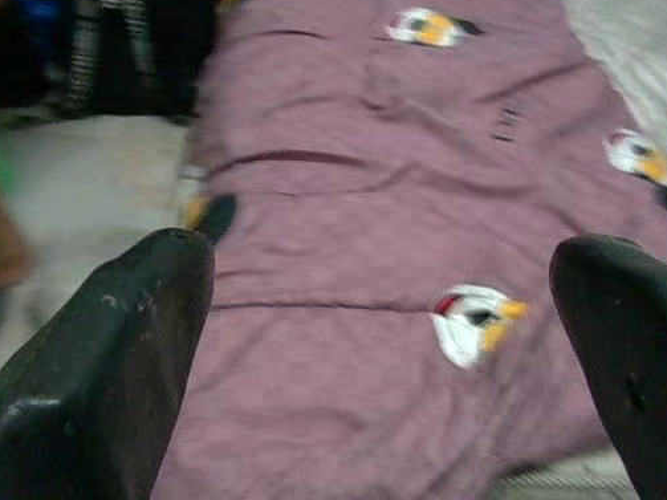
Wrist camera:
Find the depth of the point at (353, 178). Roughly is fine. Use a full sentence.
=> Looking through the camera, the point at (353, 178) is about 499 mm away.
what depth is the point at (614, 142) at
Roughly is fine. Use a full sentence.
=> From the viewpoint of this photo, the point at (614, 142) is 580 mm away.
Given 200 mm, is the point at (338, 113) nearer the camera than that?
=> no
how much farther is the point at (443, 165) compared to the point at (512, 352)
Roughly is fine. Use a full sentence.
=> How much farther the point at (443, 165) is than the point at (512, 352) from the camera: 167 mm.
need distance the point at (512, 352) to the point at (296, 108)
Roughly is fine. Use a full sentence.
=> The segment joining the point at (512, 352) and the point at (296, 108) has a length of 343 mm.
